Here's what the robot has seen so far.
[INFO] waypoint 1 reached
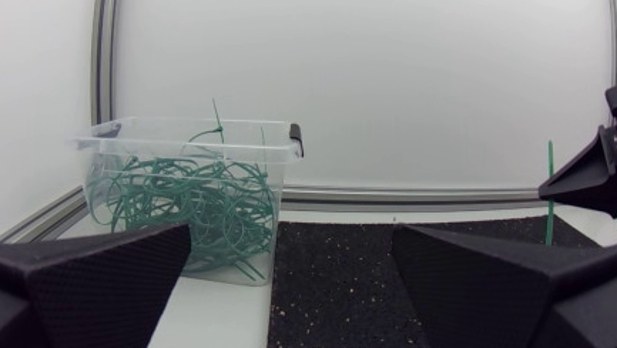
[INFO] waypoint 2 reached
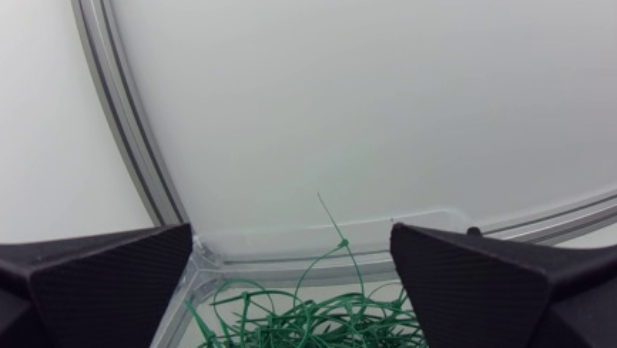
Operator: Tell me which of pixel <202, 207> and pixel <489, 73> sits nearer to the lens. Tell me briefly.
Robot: That would be pixel <489, 73>.
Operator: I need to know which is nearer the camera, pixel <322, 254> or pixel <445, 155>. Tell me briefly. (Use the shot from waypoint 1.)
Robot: Pixel <322, 254> is closer to the camera.
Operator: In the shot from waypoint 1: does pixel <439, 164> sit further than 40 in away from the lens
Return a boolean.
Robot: false
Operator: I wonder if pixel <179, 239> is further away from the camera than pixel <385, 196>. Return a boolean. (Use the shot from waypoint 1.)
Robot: false
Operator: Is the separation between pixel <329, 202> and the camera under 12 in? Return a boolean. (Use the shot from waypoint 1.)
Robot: false
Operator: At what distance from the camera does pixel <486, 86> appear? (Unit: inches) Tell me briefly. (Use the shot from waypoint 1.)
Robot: Around 24.1 in.
